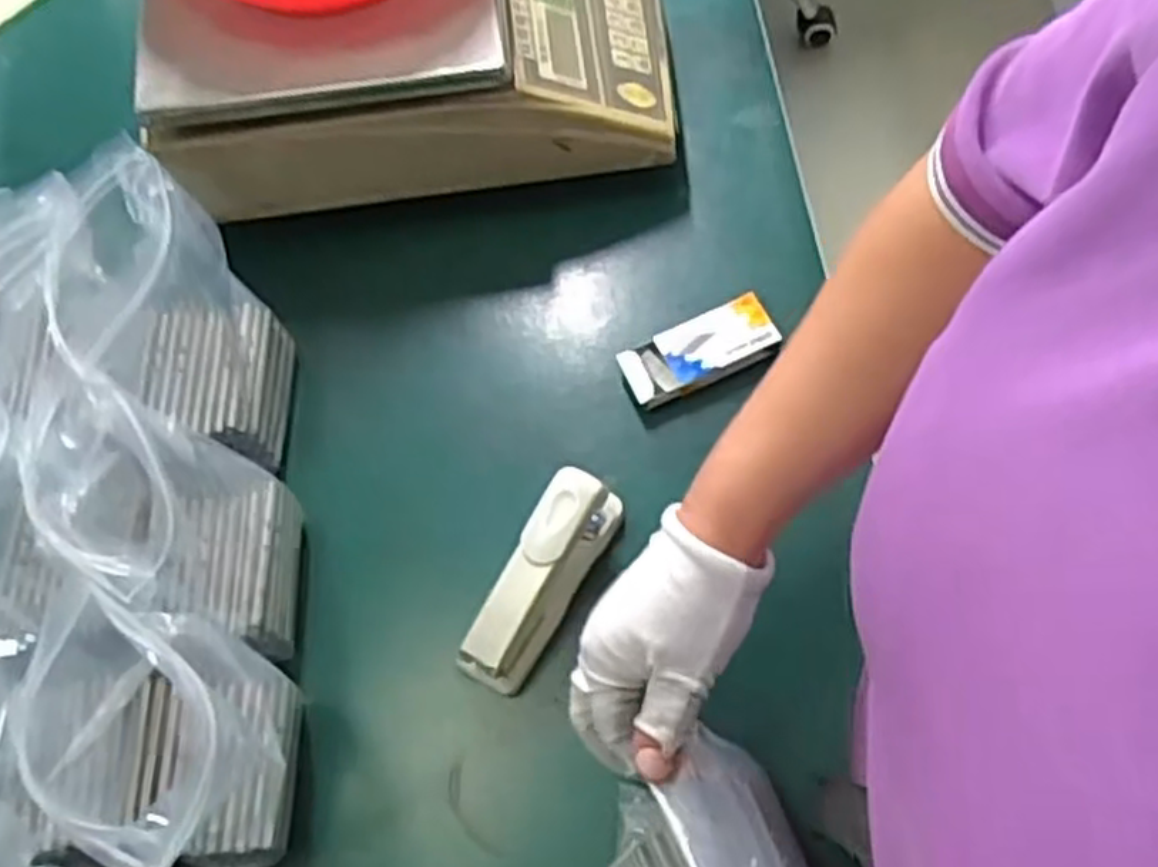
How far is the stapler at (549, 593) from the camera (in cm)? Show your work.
Edge pixels: (599, 479), (481, 684)
True size ≈ 12.7 cm
Apparent size = √((599 − 481)² + (684 − 479)²) = 237 px
Focal length ≈ 990 px
Depth = focal length × true size ÷ apparent size = 990 × 12.7 ÷ 237 = 53.1 cm
